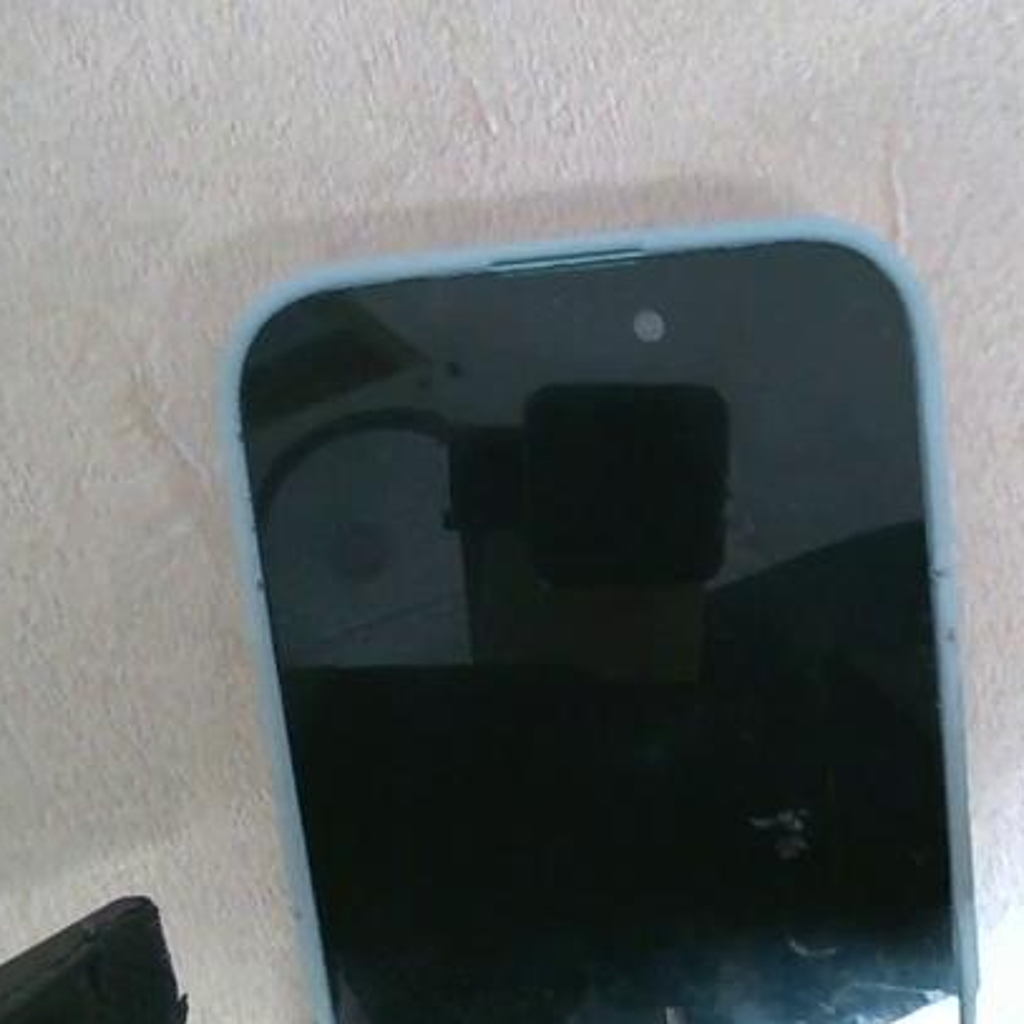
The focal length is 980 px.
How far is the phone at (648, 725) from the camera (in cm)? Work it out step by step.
Real span: about 7.8 cm
Edges: (275, 750), (958, 706)
Span in pixels = sqrt((958 - 275)^2 + (750 - 706)^2) = 684 px
Depth = focal length * real span / span in pixels = 980 * 7.8 / 684 = 11.2 cm
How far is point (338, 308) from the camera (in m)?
0.10
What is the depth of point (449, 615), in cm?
10.8
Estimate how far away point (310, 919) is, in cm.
11.4
